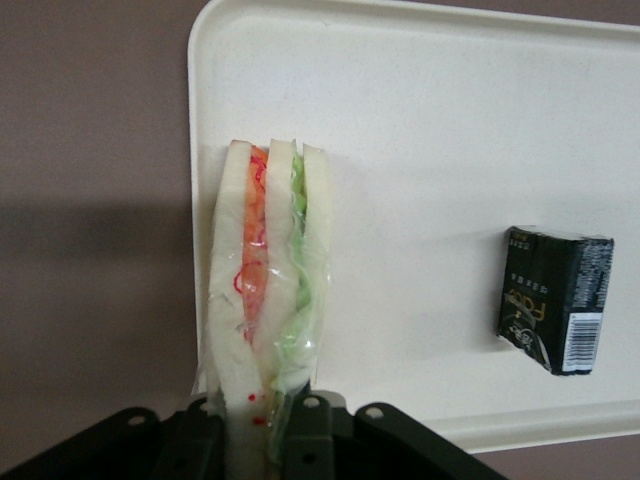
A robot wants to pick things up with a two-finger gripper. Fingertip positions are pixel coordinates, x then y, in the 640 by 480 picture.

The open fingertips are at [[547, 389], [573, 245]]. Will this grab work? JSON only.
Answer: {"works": false, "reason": "finger_hits_object"}

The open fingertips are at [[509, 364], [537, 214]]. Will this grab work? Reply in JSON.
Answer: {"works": true}

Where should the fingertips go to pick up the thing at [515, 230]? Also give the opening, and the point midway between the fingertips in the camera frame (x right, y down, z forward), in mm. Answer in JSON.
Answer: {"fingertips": [[512, 360], [573, 221]], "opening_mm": 87, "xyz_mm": [127, 27, 222]}

